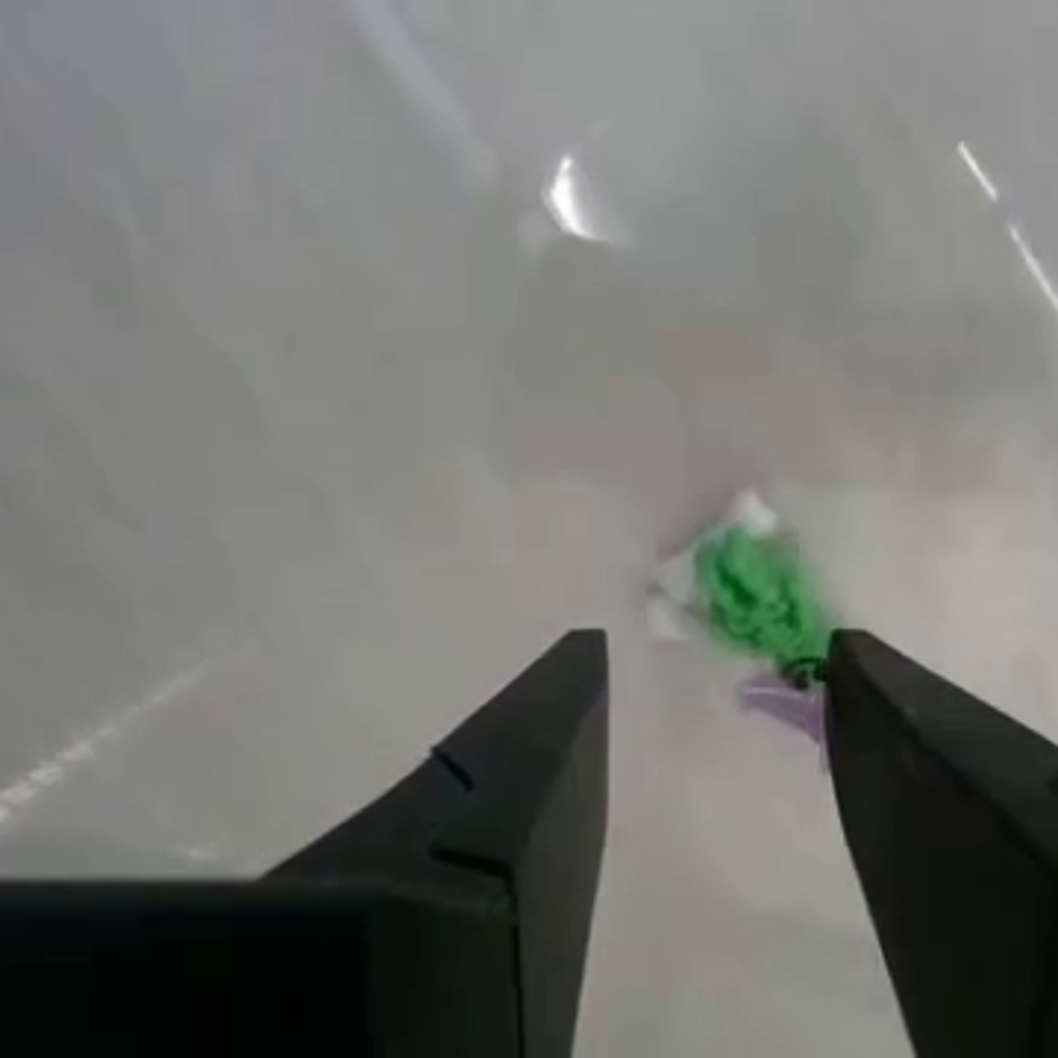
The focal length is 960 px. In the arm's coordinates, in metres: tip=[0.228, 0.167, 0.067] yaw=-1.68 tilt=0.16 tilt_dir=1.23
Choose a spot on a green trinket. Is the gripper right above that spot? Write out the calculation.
Green trinket: at (745, 598)
Going straight down, the gripper lands at: (768, 502)
Error right in the picture ≈ -0.003 m
Error up in the picture ≈ -0.015 m
Picture right, in the arm's axes = (cos(yaw), sin(yaw)) = (cos(-1.68), sin(-1.68)) = (-0.109, -0.994)
Picture up, in the arm's axes = (-sin(yaw), cos(yaw)) = (0.994, -0.109)
Move = error right × picture right + error up × picture up = -0.003 × (-0.109, -0.994) + (-0.015) × (0.994, -0.109) = (-0.015, 0.005) m
New position = tip + move = (0.228, 0.167) + (-0.015, 0.005) = (0.213, 0.172) m
Length of the move = √((-0.015)² + 0.005²) = 0.016 m
Lined up (within 0.02 m)? 0.016 < 0.02, so yes
